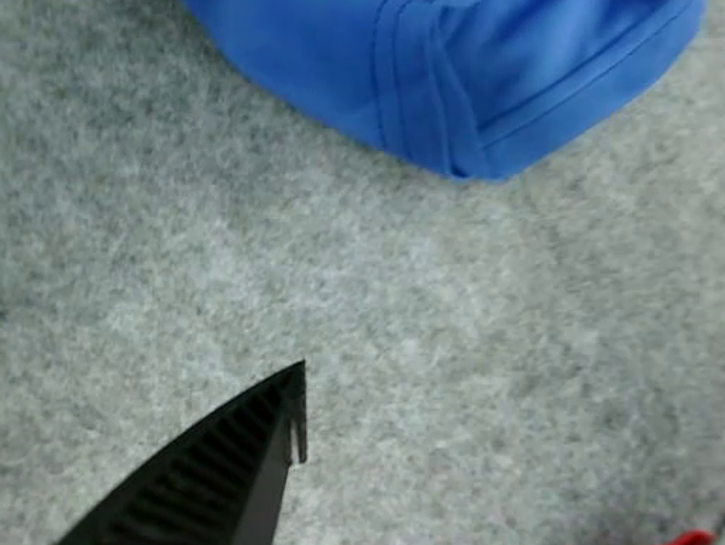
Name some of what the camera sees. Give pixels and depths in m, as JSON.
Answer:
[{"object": "blue shirt", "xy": [453, 33], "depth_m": 0.182}]

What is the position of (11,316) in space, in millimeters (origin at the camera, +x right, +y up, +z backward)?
(-86, -11, -154)

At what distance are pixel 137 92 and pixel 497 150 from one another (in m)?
0.098

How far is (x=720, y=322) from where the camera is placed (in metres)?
0.203

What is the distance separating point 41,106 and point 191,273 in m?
0.055

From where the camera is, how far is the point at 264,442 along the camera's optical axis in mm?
108

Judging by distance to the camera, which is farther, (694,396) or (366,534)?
(694,396)

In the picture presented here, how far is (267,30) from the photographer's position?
0.159 metres

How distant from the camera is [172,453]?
3.85 inches

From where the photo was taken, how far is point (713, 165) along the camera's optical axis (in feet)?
0.671

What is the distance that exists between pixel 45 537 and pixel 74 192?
8.6 cm

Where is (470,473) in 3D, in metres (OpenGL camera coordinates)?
(0.031, -0.057, -0.181)

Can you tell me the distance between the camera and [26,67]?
157 mm

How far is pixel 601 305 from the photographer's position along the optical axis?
0.193 metres

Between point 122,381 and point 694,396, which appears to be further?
point 694,396

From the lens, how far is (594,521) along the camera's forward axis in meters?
0.189

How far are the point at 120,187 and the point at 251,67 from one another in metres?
0.045
